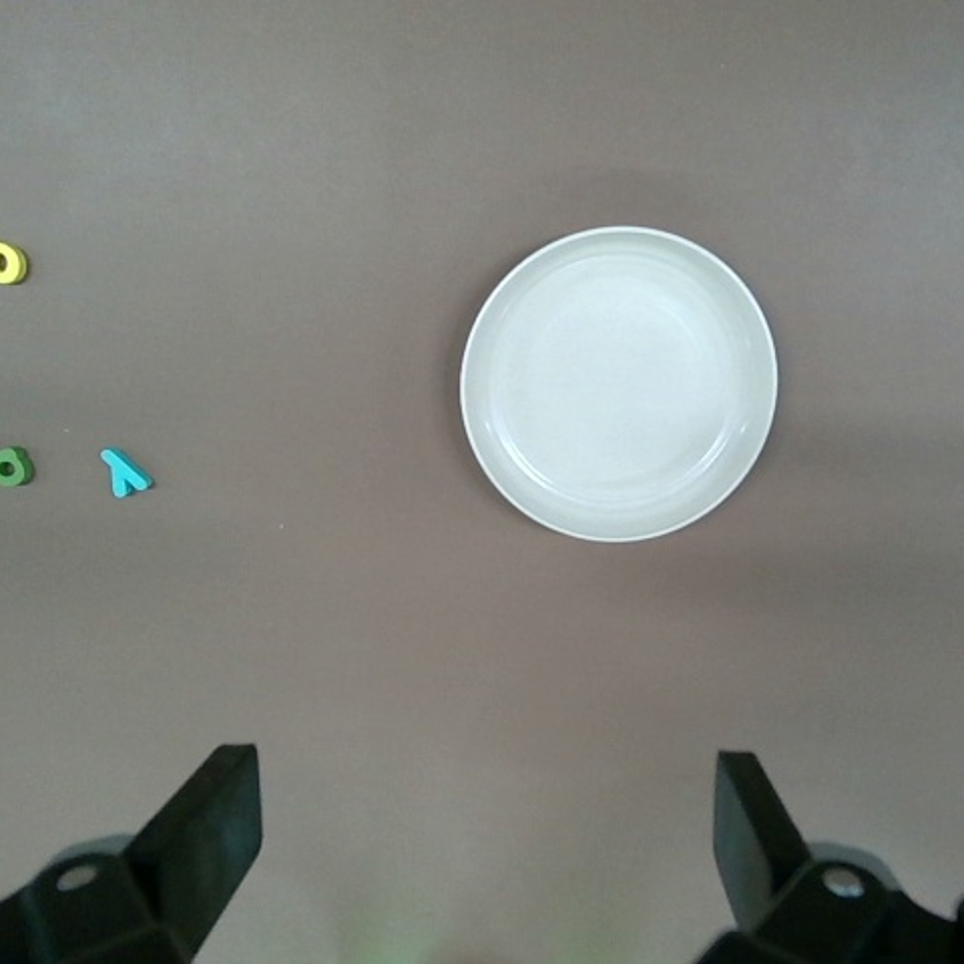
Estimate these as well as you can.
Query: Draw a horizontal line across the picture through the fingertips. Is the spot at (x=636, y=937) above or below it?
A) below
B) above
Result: A) below
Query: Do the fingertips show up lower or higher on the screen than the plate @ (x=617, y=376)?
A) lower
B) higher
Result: A) lower
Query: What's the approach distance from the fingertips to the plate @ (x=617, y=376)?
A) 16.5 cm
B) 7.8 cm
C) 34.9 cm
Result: C) 34.9 cm
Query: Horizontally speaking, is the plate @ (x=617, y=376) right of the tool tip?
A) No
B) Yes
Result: B) Yes
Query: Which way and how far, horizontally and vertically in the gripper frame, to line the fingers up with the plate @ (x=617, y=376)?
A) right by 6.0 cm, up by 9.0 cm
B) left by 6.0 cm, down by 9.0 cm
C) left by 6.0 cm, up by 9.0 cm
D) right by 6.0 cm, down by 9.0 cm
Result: A) right by 6.0 cm, up by 9.0 cm
